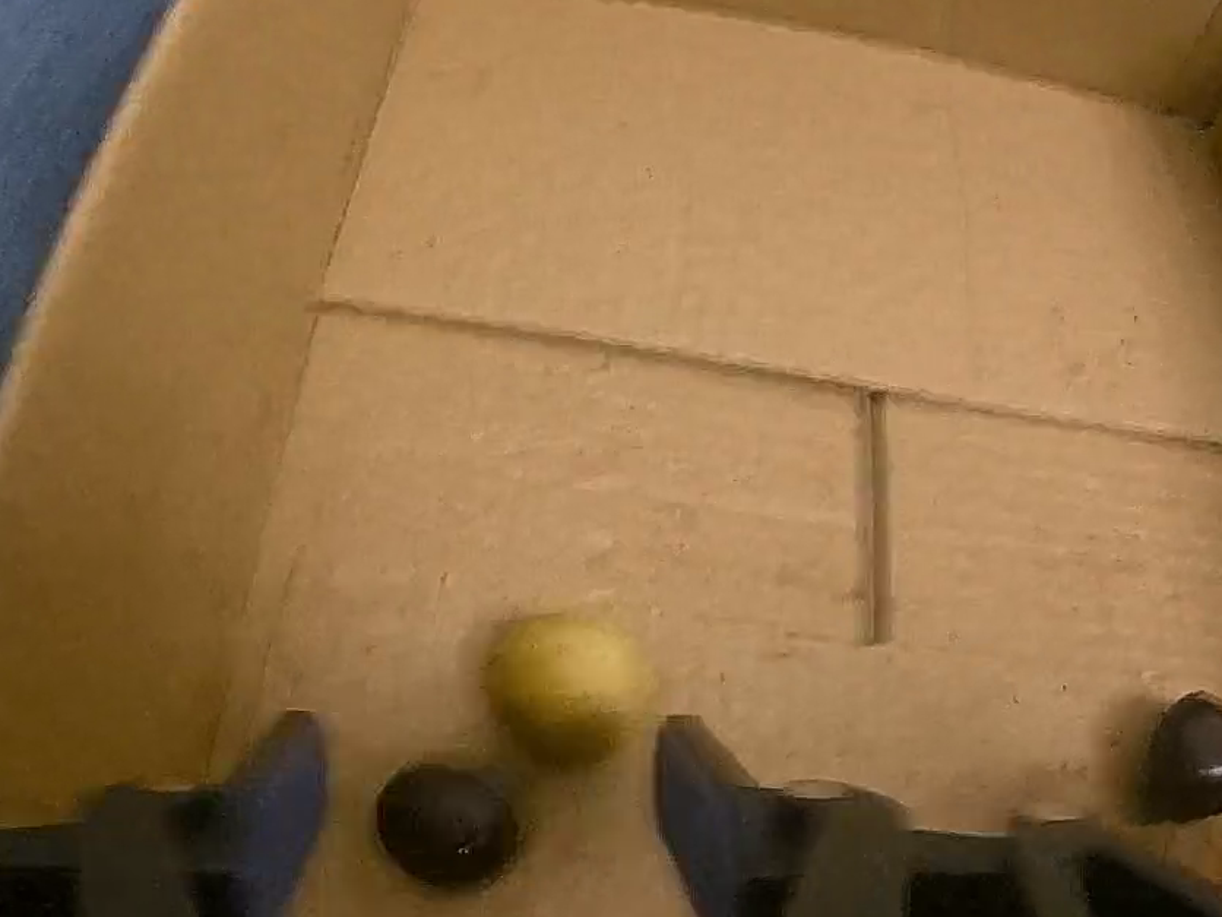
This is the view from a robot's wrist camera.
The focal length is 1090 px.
After a horizontal flip of the picture, which one should I tell a viewer is the rightmost, the small yellow fruit located at x=570, y=688 or the dark fruit located at x=1203, y=761? Answer in JSON.
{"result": "the small yellow fruit"}

Which way should a wrist camera swing, right or left, to re-center its view from the dark fruit located at x=1203, y=761 to the small yellow fruit located at x=570, y=688? Answer in JSON.
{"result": "left"}

